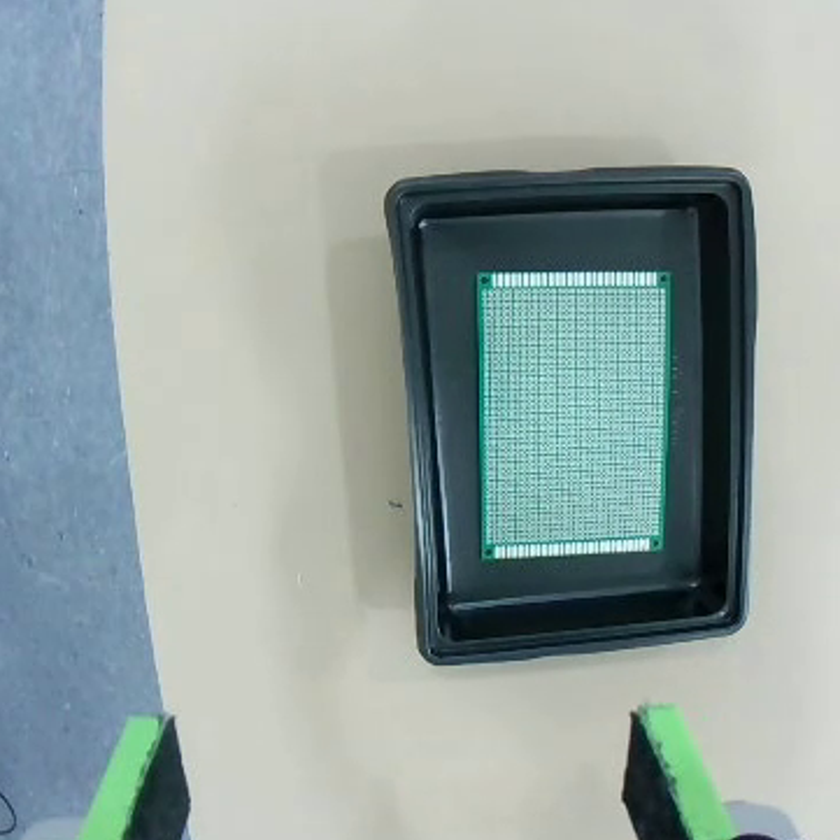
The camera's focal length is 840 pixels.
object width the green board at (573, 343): 8cm.
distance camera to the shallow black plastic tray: 31cm.
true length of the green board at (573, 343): 12cm.
